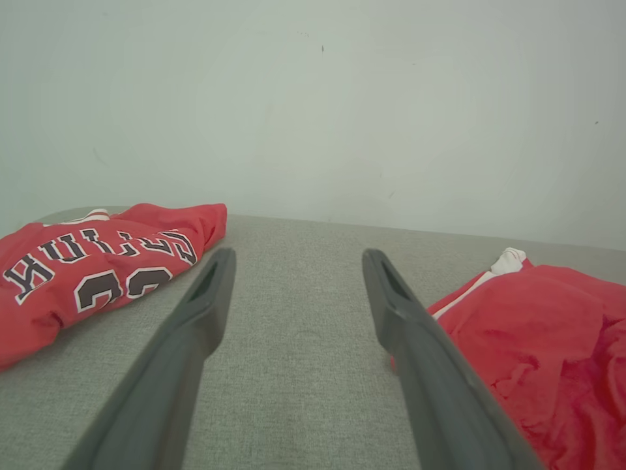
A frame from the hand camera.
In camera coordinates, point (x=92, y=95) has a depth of 20.4 inches.
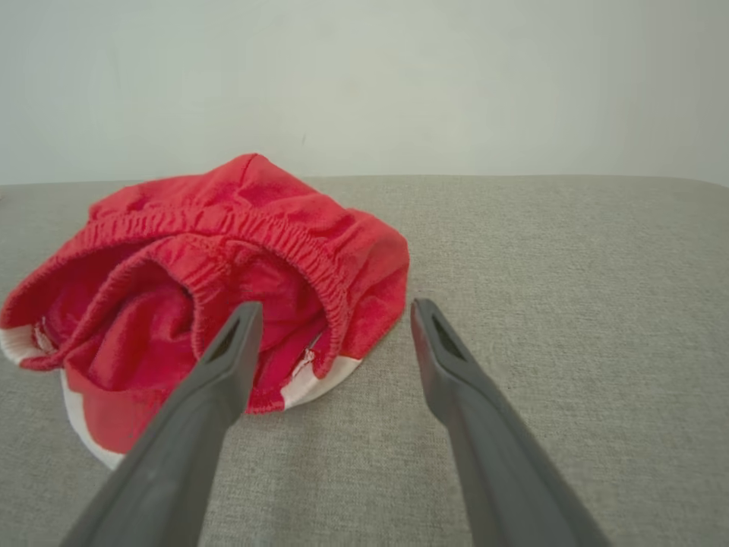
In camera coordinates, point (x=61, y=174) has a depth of 25.0 inches.
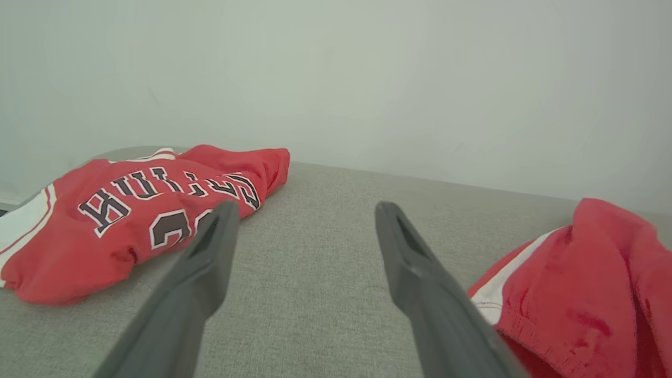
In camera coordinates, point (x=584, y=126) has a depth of 26.0 inches.
